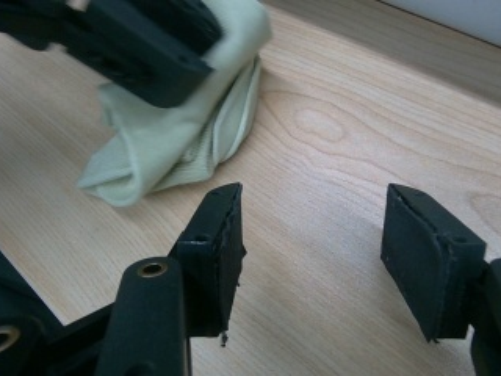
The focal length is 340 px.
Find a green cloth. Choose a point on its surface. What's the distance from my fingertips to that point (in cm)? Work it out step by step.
Where the fingertips would meet: pixel (311, 207), depth ~ 11.2 cm
Green cloth: pixel (180, 133), depth ~ 13.4 cm
Ahead = object depth - fingertip depth = 13.4 - 11.2 = 2.2 cm
Right of the fingertips ~ -5.0 cm
Down from the fingertips ~ -2.8 cm
Straight-line distance = sqrt(ahead**2 + right**2 + down**2) = sqrt(2.2**2 + (-5.0)**2 + (-2.8)**2) = 6.1 cm
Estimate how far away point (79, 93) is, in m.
0.18
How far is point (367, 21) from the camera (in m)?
0.16
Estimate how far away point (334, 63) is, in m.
0.16
